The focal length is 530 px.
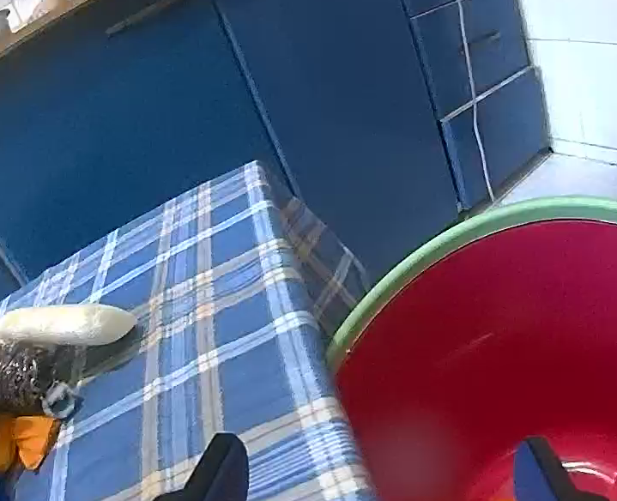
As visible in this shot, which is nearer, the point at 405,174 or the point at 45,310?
the point at 45,310

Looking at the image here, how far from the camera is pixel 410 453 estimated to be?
34.6 cm

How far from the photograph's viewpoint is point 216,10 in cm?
76.7

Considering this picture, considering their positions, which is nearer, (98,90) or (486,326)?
(486,326)

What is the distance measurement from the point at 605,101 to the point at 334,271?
101.3cm

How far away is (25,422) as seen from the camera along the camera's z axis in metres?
0.279

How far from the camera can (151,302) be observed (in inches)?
14.00

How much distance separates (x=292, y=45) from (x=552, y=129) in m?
0.834

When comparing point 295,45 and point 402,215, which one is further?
point 402,215

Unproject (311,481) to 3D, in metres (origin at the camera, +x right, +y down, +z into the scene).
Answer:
(-0.001, 0.087, 0.187)

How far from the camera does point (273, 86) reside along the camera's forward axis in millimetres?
861

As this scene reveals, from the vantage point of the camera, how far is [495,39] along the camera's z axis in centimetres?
113.2

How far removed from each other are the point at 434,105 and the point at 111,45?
67.7cm

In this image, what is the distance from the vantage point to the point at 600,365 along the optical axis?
1.063 ft

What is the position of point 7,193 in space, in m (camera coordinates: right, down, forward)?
(-0.429, -0.090, 0.659)

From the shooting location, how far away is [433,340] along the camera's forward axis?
0.340 meters

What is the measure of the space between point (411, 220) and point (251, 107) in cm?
45.9

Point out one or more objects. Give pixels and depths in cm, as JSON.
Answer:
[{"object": "metal scourer", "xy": [24, 371], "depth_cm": 27.8}, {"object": "red basin", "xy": [561, 341], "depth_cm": 33.2}]
